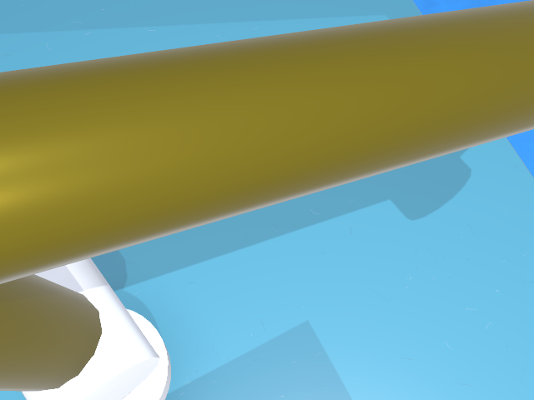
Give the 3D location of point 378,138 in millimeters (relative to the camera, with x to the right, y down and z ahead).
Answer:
(32, -18, 182)

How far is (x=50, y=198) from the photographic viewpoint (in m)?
0.135

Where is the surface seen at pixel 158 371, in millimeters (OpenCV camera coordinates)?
(-70, 111, 412)

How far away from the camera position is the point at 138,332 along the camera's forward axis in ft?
1.058

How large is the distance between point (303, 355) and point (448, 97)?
0.301 meters

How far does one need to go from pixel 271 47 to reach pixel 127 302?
33.0 cm

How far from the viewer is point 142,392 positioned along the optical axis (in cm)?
40.6

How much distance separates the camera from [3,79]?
14.1cm

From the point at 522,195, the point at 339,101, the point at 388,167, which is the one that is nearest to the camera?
the point at 339,101

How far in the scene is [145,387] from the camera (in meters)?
0.408

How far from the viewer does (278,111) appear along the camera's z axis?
162mm

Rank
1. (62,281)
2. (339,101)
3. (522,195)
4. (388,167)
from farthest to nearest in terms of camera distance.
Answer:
(522,195) > (62,281) > (388,167) > (339,101)

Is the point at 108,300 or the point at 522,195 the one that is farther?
the point at 522,195

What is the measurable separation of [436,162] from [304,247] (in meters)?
0.133

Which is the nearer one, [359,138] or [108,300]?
[359,138]

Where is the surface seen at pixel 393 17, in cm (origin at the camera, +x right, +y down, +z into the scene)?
(11.5, -16.5, 57.9)

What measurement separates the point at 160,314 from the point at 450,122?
1.033ft

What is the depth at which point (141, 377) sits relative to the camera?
0.333 metres

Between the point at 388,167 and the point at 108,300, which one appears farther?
the point at 108,300

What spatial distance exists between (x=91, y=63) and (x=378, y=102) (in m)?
0.078

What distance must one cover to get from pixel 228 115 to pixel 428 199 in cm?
38.1

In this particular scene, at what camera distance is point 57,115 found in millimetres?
137

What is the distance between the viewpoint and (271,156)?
0.164 meters
